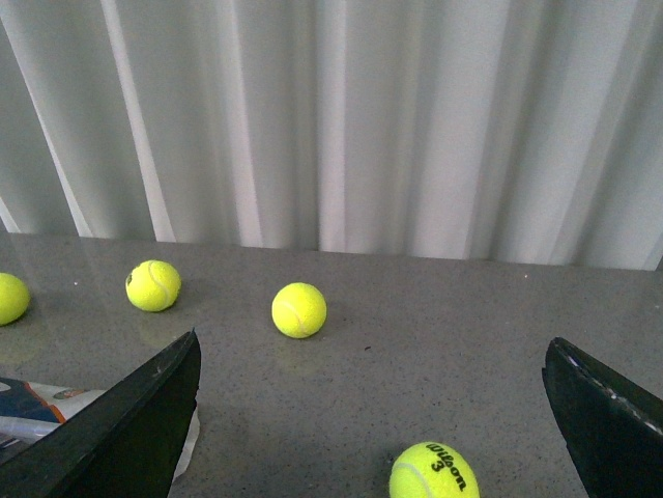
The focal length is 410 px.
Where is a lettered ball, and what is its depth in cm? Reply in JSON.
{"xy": [433, 472], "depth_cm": 30.3}
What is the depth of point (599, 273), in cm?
66.0
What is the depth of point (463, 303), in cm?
58.7
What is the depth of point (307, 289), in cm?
51.1
